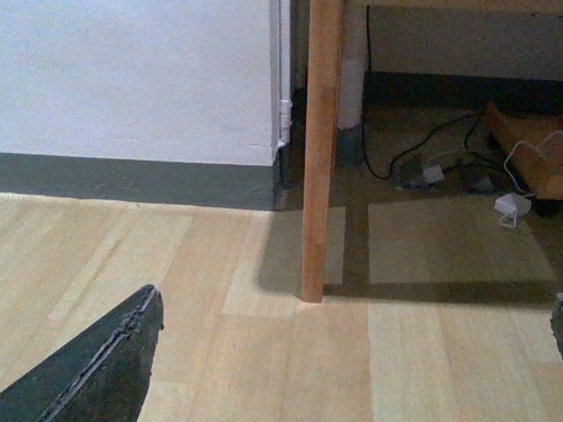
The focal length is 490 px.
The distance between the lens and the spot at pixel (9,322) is 822mm.
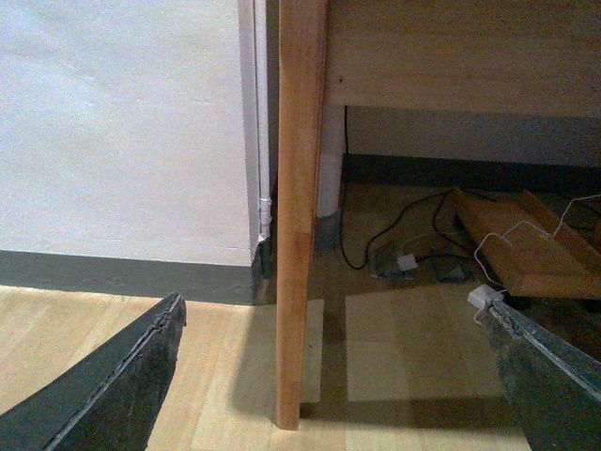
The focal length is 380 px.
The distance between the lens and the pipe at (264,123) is 721mm.
